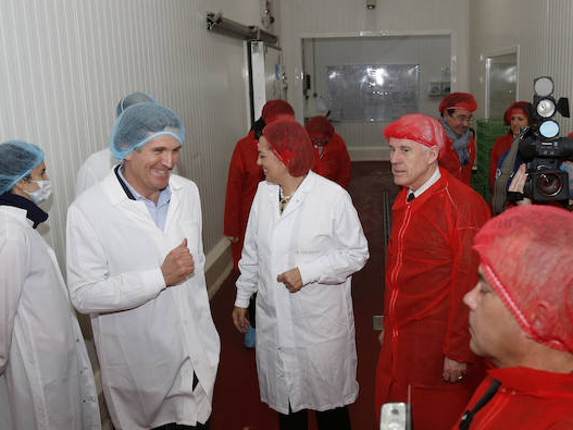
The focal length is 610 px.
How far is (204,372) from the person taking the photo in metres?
2.51

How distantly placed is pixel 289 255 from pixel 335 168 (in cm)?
324

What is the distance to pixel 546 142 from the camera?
7.89 ft

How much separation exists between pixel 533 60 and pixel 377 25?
6263mm

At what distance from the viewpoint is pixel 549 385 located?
1029 millimetres

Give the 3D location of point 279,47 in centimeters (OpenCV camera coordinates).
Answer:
(-9, -306, 1141)

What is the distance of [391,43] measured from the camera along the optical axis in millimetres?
13913

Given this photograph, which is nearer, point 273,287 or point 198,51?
point 273,287

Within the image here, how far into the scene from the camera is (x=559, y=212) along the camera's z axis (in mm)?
1081

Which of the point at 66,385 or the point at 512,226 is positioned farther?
the point at 66,385

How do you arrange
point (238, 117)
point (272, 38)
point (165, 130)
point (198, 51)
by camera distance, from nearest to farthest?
point (165, 130)
point (198, 51)
point (238, 117)
point (272, 38)

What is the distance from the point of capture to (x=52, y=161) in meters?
3.36

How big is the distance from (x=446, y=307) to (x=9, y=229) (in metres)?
1.76

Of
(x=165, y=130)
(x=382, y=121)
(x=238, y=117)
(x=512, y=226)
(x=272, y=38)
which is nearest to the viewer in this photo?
(x=512, y=226)

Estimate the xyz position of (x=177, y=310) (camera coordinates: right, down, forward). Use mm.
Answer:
(-430, 386, 2478)

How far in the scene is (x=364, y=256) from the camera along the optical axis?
278 centimetres

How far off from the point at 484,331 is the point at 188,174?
476 centimetres

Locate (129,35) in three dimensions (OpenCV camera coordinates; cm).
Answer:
(-109, -126, 454)

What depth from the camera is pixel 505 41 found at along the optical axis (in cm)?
807

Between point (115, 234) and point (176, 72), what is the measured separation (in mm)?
3393

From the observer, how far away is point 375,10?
12278mm

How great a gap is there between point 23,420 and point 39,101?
1.59 metres
